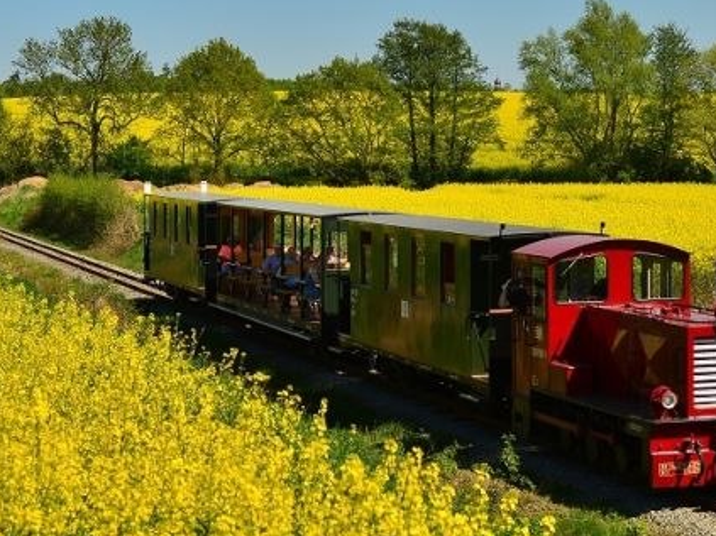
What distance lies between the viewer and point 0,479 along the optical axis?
369 inches

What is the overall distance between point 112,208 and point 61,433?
1805 inches

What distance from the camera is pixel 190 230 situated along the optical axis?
33136 mm

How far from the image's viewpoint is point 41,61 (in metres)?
77.9

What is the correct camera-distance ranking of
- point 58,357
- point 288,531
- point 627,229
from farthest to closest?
point 627,229 → point 58,357 → point 288,531

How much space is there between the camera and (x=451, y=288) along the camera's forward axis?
19.8 m

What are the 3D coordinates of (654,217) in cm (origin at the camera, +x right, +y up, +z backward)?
(819, 140, -3765)

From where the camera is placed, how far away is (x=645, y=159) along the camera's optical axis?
232 ft

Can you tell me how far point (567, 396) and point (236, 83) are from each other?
60.8 m

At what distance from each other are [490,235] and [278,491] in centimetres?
1095

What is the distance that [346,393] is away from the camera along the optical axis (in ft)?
73.2

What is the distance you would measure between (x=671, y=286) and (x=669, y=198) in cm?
3099

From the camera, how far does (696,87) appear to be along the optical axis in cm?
7110

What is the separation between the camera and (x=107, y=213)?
55.9 meters

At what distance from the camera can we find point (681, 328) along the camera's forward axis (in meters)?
15.2

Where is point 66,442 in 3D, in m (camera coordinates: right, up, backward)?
(-1.99, -1.20, -9.81)

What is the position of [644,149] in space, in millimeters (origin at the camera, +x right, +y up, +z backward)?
(14877, 6177, -70820)

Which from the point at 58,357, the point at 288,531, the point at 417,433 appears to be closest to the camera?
the point at 288,531

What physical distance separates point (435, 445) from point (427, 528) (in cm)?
1071

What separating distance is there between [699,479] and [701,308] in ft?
9.17

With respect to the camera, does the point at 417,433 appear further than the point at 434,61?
No

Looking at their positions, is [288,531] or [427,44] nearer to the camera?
[288,531]

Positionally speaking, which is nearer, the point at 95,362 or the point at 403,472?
the point at 403,472
